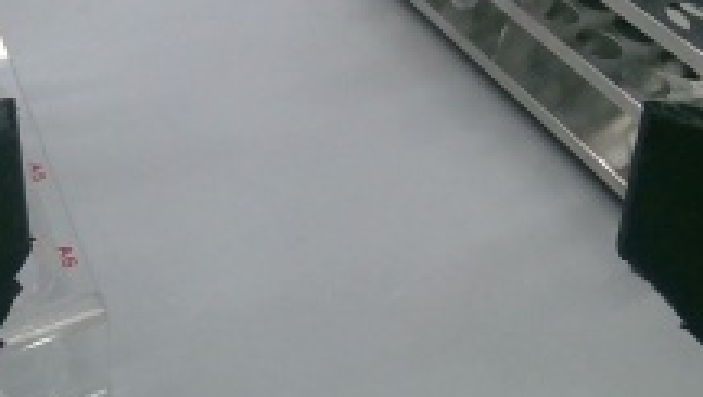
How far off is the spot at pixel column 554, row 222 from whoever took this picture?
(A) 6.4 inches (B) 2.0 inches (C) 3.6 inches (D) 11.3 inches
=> (D) 11.3 inches
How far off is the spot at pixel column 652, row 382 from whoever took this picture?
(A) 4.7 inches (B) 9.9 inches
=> (B) 9.9 inches
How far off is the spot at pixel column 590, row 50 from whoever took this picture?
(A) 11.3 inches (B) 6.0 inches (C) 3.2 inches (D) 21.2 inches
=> (A) 11.3 inches
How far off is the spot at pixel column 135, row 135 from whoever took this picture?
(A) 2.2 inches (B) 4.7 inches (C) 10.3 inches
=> (C) 10.3 inches
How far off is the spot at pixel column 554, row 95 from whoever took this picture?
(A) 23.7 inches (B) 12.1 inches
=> (B) 12.1 inches
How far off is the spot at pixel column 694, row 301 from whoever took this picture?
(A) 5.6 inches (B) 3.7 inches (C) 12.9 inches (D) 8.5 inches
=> (B) 3.7 inches
